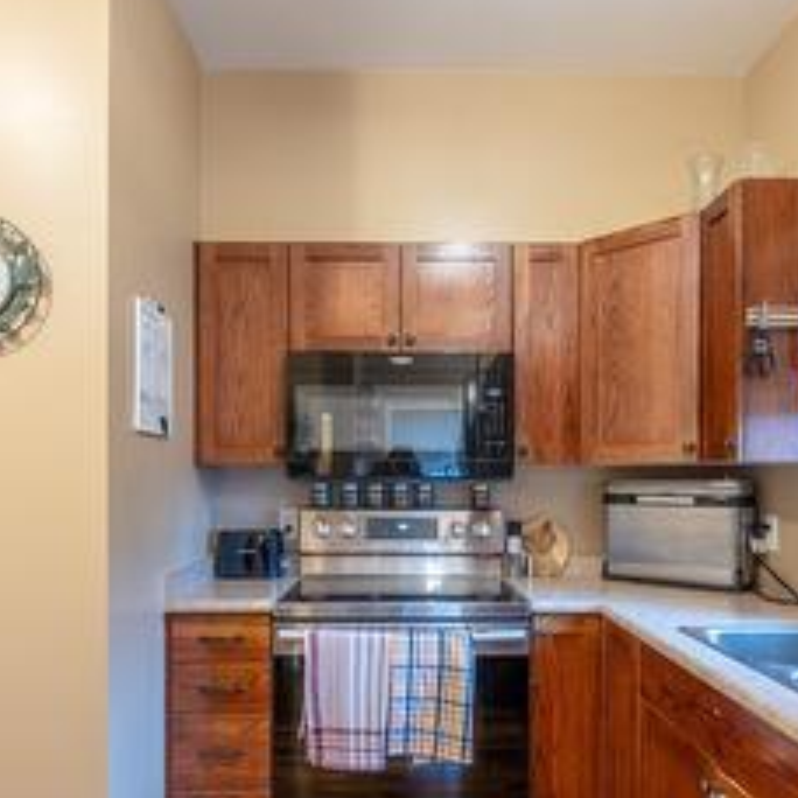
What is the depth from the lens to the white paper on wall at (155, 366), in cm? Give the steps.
Edge pixels: (153, 298), (152, 437)
Actual size parallel to the image plane ≈ 38.9 cm
Size in the image = √((153 - 152)² + (437 - 298)²) = 139 px
Focal length ≈ 850 px
Distance = focal length · actual size / size in the image = 850 · 38.9 / 139 = 237.9 cm
